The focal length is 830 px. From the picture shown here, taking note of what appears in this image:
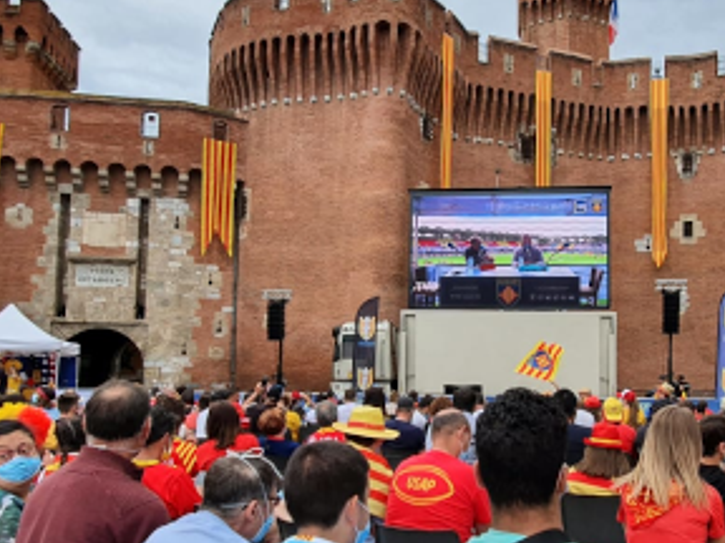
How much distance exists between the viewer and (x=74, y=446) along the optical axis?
558cm

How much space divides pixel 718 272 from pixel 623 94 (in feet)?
25.7

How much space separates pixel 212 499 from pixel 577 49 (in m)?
37.4

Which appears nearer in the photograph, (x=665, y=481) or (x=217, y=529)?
(x=217, y=529)

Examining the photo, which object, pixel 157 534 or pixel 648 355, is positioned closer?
pixel 157 534

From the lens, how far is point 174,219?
93.0ft

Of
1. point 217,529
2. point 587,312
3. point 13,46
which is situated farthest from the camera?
point 13,46

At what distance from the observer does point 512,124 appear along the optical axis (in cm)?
3113

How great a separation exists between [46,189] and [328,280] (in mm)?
9460

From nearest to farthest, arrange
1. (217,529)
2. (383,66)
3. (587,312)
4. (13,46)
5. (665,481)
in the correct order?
(217,529) → (665,481) → (587,312) → (383,66) → (13,46)

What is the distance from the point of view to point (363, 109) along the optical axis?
27785 millimetres

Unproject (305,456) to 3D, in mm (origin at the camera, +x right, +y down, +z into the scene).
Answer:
(-164, 550, 2477)

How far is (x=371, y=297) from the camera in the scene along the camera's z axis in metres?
26.4

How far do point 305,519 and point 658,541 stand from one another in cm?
196

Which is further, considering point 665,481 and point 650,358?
point 650,358

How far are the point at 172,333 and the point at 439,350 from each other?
31.3 feet

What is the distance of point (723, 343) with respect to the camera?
24.6 meters

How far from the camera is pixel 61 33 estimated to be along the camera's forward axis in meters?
35.8

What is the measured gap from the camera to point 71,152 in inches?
1102

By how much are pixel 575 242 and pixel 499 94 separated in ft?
30.5

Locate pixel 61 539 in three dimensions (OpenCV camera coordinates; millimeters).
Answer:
(-1049, 945, 3004)

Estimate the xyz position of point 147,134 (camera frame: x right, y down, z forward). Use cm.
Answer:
(-690, -442, 2817)

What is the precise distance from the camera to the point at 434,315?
23.3 m
